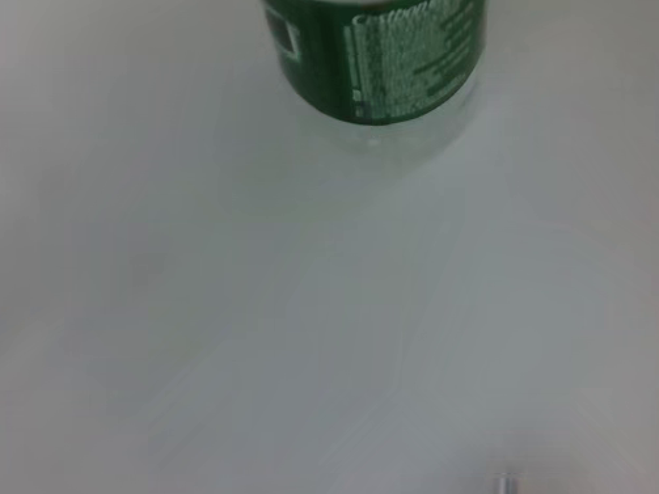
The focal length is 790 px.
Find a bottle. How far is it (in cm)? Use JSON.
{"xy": [377, 46], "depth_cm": 18.2}
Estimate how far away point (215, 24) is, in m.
0.269
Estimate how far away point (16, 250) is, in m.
0.253
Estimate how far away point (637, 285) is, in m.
0.224
